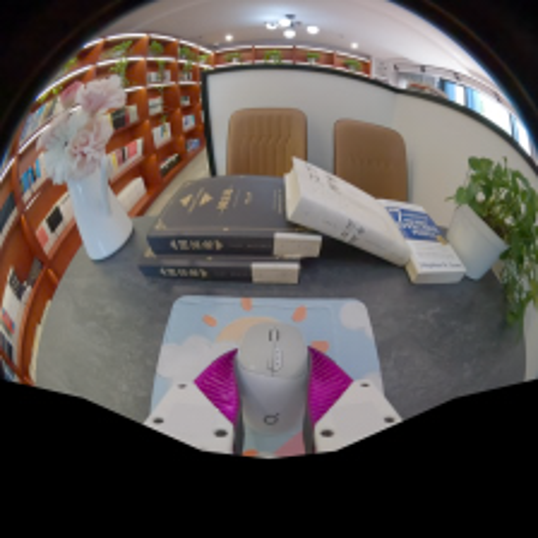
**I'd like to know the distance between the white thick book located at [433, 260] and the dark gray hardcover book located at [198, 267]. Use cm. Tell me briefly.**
Roughly 37.1 cm.

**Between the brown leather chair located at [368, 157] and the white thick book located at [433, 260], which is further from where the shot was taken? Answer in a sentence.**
The brown leather chair is more distant.

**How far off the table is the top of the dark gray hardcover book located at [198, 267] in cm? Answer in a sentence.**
Its top is 3.3 cm up.

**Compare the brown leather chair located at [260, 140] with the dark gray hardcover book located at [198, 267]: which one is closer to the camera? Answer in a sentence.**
The dark gray hardcover book is in front.

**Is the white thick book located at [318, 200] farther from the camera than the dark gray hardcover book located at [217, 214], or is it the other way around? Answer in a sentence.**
My answer is the dark gray hardcover book.

